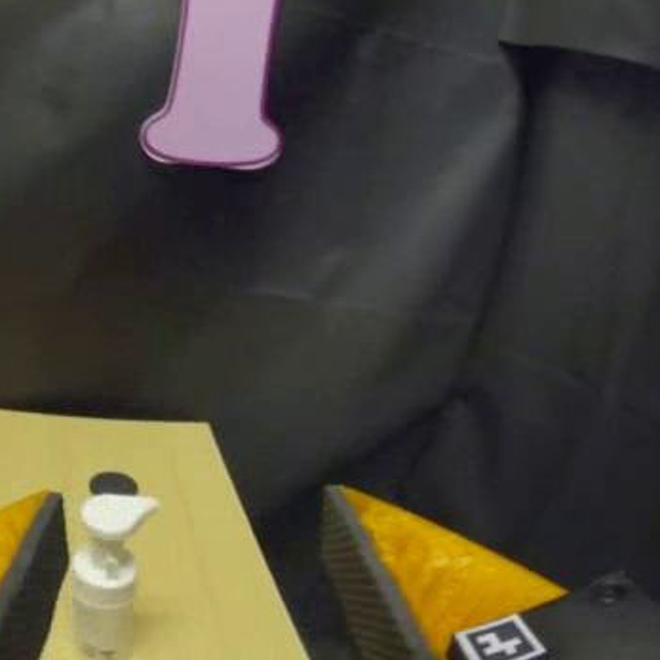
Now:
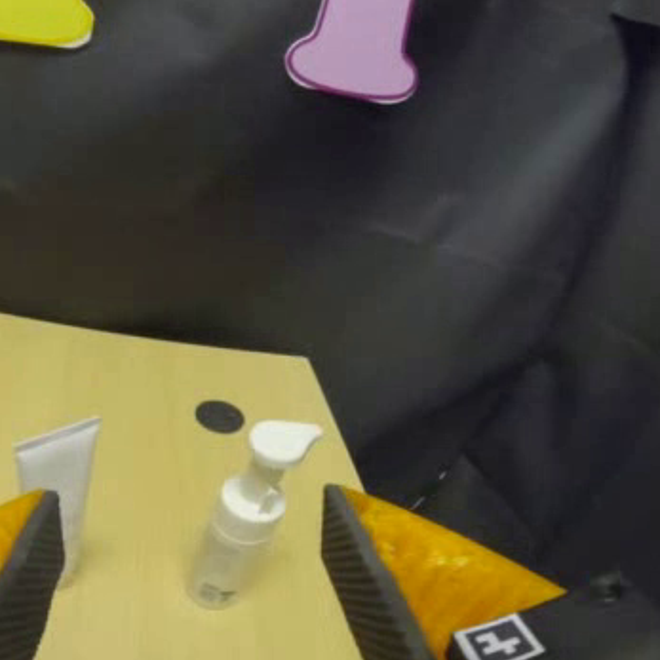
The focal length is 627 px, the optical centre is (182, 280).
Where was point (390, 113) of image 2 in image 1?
[262, 176]
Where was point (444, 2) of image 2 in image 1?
[305, 58]
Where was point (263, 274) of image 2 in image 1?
[155, 344]
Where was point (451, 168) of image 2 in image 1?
[332, 223]
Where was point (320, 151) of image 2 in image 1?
[195, 219]
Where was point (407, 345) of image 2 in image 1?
[314, 400]
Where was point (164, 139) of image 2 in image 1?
[41, 221]
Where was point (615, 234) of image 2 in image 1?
[517, 269]
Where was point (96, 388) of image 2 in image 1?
out of view
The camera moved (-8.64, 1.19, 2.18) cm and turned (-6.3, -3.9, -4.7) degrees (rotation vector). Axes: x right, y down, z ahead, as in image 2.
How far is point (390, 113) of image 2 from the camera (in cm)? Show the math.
Match in image 1: (262, 176)
Lens distortion: too large to triangulate
Depth by eye ≈ 69.6 cm
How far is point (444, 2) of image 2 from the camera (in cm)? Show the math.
Match in image 1: (305, 58)
Lens distortion: too large to triangulate
Depth by eye ≈ 63.3 cm
